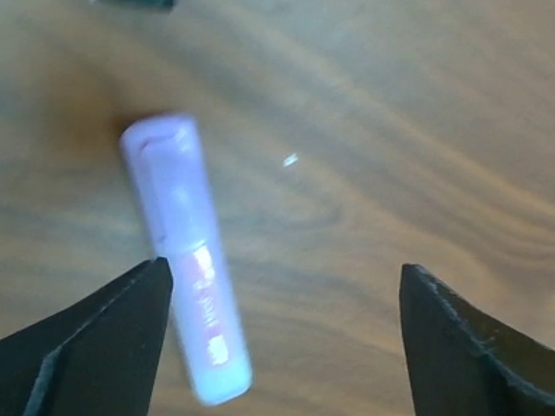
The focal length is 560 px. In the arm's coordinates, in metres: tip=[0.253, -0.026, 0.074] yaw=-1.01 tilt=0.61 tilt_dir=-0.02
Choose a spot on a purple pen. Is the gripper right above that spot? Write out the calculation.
Purple pen: pixel (163, 149)
Going straight down, the gripper lands at: (224, 189)
Error right in the image ≈ -0.023 m
Error up in the image ≈ 0.022 m
Image right, in the arm's axes = (cos(yaw), sin(yaw)) = (cos(-1.01), sin(-1.01)) = (0.532, -0.847)
Image up, in the arm's axes = (-sin(yaw), cos(yaw)) = (0.847, 0.532)
Move = error right · image right + error up · image up = -0.023 · (0.532, -0.847) + 0.022 · (0.847, 0.532) = (0.006, 0.031) m
Goal = tip + move = (0.253, -0.026) + (0.006, 0.031) = (0.259, 0.005) m
Distance to move = √(0.006² + 0.031²) = 0.032 m
Lined up (within 0.02 m)? 0.032 ≥ 0.02, so no
